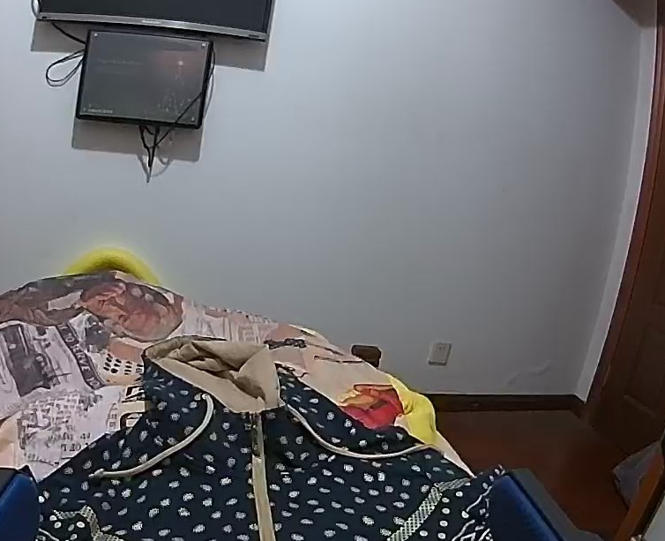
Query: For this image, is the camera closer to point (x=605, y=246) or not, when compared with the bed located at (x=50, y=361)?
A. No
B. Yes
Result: A.
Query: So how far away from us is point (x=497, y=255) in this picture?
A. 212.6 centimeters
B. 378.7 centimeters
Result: A.
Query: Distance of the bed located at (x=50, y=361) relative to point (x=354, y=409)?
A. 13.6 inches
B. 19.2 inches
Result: B.
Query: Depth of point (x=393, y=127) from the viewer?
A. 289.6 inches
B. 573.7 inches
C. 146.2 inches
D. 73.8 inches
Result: D.
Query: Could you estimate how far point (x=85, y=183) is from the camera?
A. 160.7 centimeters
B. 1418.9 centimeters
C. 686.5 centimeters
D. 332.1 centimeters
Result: A.
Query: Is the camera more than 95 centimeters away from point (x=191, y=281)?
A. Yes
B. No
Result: A.
